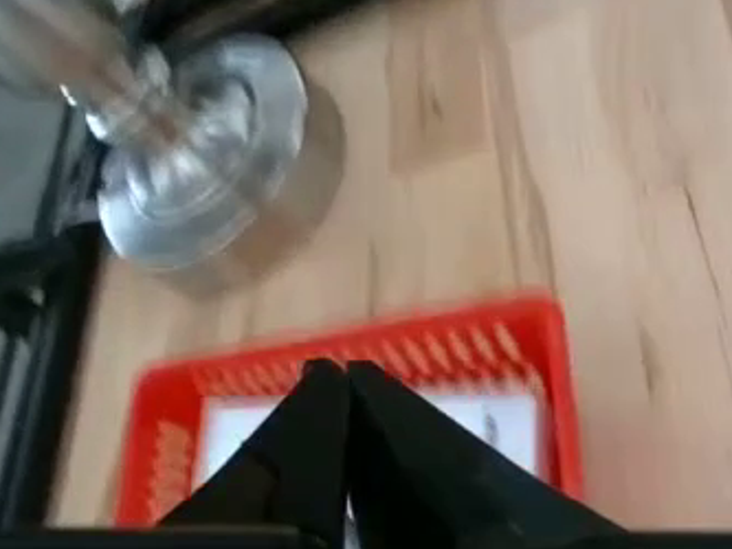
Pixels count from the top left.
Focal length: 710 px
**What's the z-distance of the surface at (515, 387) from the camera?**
~20.4 centimeters

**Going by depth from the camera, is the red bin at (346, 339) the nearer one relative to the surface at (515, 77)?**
yes

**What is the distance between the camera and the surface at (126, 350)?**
~34.8 centimeters

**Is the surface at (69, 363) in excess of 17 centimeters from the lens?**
yes

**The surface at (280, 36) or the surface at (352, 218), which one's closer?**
the surface at (352, 218)

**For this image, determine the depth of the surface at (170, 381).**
~24.9 centimeters

